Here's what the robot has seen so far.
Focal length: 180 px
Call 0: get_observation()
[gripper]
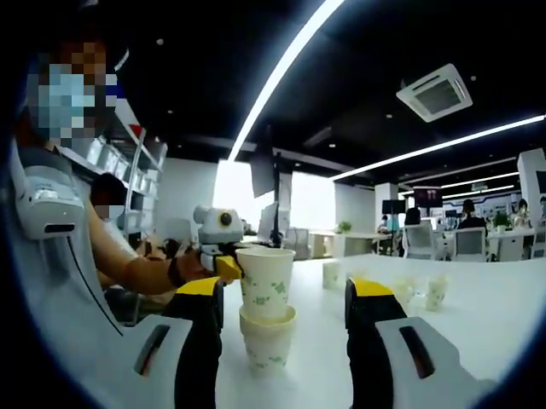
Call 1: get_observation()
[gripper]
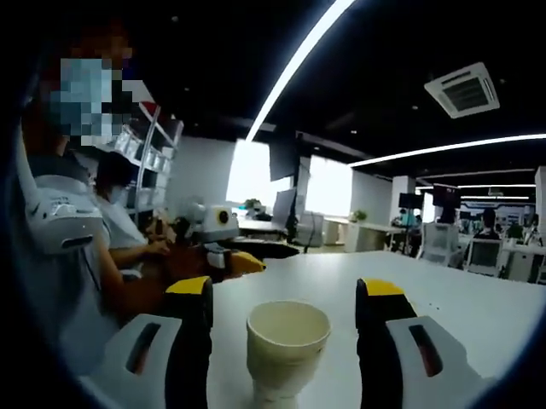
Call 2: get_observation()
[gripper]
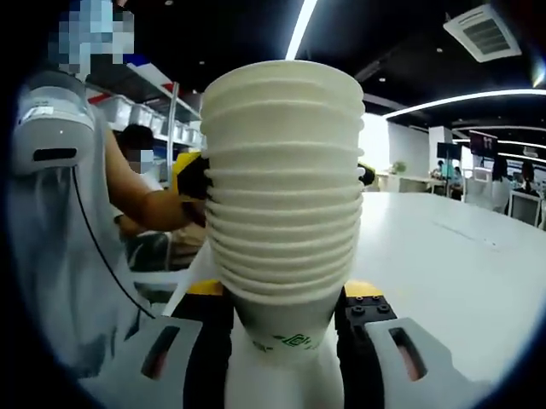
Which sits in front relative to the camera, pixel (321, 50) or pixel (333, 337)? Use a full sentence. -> Weighing pixel (321, 50) against pixel (333, 337) for camera distance, the nearer is pixel (333, 337).
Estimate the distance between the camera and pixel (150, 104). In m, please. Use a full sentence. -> From the lens, pixel (150, 104) is about 1.70 m away.
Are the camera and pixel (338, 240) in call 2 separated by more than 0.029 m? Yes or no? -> Yes
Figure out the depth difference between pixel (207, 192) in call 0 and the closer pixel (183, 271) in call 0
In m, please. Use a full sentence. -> The depth of pixel (207, 192) in call 0 exceeds that of pixel (183, 271) in call 0 by 4.59 m.
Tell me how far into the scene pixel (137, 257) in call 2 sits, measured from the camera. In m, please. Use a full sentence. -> Pixel (137, 257) in call 2 has a depth from the camera of 0.70 m.
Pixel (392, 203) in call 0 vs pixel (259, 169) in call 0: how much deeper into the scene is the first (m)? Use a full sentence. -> Depth-wise, pixel (392, 203) in call 0 exceeds pixel (259, 169) in call 0 by 2.30 m.
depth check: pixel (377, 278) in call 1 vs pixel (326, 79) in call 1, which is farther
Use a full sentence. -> Checking pixel (377, 278) in call 1 against pixel (326, 79) in call 1, the farther from the camera turns out to be pixel (326, 79) in call 1.
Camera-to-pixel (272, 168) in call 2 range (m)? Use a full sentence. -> The camera's distance to pixel (272, 168) in call 2 comes out to 0.06 m.
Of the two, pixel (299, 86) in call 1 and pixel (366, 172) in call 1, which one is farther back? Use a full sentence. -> Between pixel (366, 172) in call 1 and pixel (299, 86) in call 1, the one that lies farther from the camera is pixel (366, 172) in call 1.
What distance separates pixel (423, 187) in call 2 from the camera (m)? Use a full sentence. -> The camera sees pixel (423, 187) in call 2 at a depth of 3.40 m.
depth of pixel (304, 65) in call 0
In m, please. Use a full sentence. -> The range from the camera to pixel (304, 65) in call 0 is 1.78 m.
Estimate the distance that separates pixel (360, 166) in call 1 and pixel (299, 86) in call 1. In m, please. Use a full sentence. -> Between pixel (360, 166) in call 1 and pixel (299, 86) in call 1, the distance is 4.29 m.
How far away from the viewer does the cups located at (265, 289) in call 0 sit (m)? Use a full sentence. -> The range from the camera to the cups located at (265, 289) in call 0 is 0.17 m.
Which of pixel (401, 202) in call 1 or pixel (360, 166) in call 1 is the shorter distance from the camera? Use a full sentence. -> Checking pixel (401, 202) in call 1 against pixel (360, 166) in call 1, the one with less depth is pixel (401, 202) in call 1.
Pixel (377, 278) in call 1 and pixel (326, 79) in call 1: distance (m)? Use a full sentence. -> The real-world distance between pixel (377, 278) in call 1 and pixel (326, 79) in call 1 is approximately 2.64 m.
